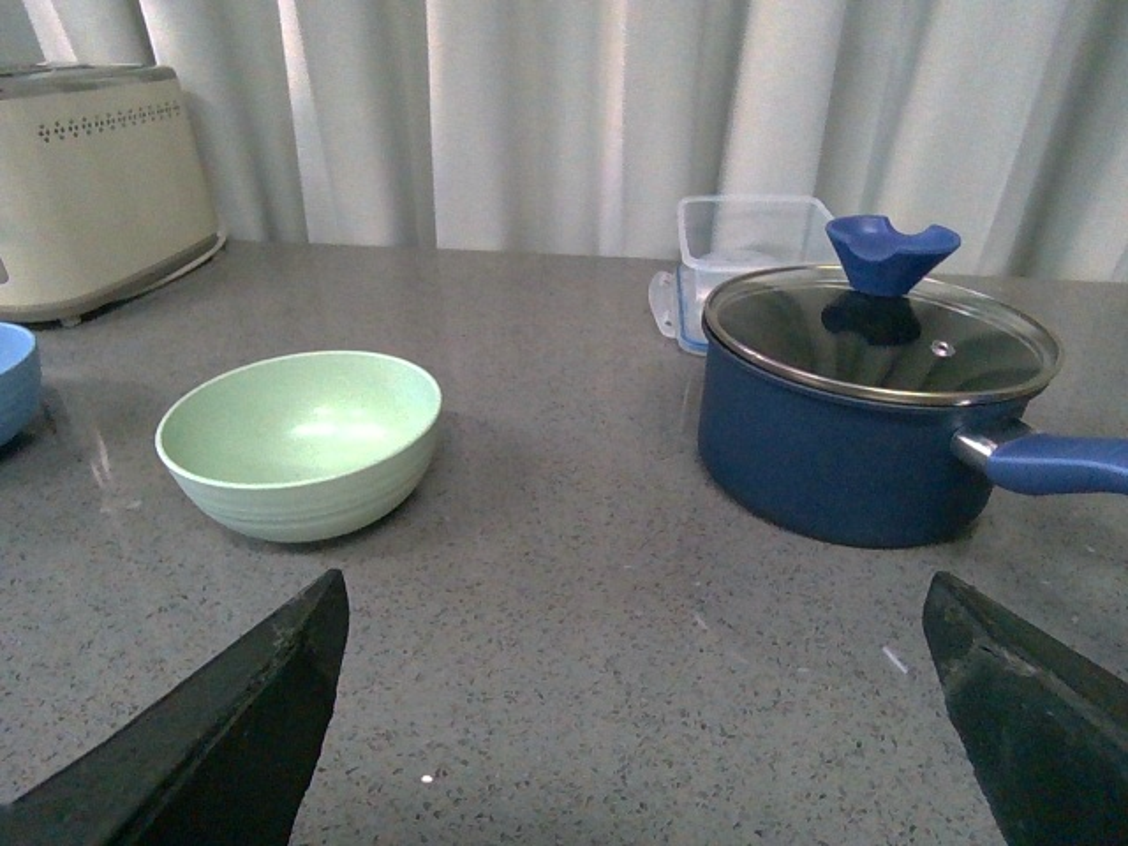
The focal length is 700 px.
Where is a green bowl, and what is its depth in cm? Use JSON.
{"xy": [298, 445], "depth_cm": 40.4}
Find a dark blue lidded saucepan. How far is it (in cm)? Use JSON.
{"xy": [871, 400], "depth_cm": 30.2}
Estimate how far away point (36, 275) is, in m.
0.566
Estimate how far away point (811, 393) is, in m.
0.314
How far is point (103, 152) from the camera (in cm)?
60.0
